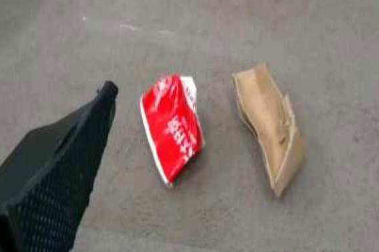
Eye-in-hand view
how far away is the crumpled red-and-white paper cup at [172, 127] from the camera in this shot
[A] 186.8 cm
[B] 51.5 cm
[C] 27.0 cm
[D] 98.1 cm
[B]
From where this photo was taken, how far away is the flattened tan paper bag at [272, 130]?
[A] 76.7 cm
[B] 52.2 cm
[B]
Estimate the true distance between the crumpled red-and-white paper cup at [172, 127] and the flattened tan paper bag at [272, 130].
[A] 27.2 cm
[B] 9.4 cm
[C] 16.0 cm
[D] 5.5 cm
[C]
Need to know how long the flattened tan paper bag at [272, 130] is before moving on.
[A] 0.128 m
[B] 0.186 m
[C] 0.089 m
[B]
